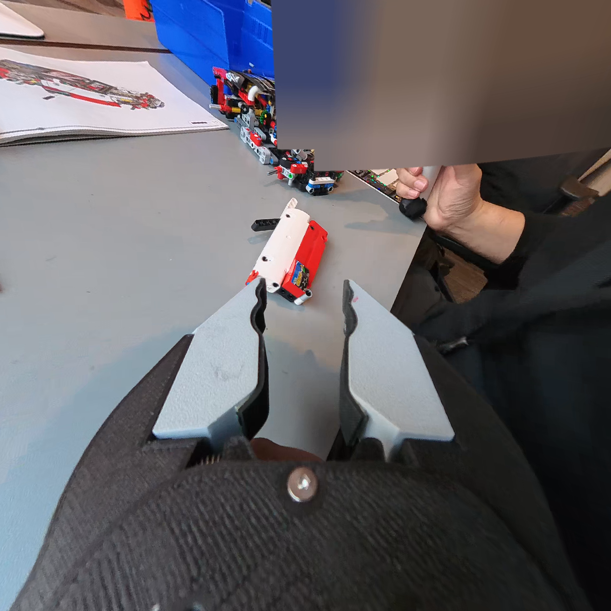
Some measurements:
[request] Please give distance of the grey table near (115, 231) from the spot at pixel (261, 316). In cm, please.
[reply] They're about 17.4 centimeters apart.
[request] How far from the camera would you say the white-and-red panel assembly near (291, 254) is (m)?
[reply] Its depth is about 0.219 meters.
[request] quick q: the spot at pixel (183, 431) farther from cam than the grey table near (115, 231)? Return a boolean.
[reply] false
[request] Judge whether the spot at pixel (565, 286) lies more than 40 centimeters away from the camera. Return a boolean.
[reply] false
